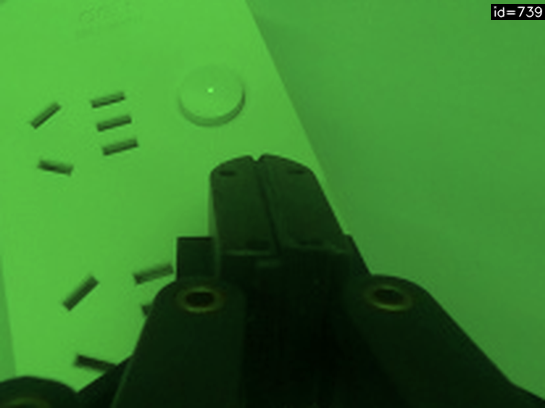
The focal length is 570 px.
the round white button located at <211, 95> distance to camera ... 122mm
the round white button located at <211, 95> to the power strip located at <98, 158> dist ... 28mm
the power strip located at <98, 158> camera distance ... 115mm
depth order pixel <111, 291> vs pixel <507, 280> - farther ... pixel <507, 280>
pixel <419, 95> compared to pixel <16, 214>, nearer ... pixel <16, 214>
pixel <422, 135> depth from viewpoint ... 160mm
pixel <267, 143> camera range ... 120mm
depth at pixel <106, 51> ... 127mm
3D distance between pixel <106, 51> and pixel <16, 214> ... 44mm
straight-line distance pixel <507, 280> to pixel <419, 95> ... 54mm
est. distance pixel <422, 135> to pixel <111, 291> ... 96mm
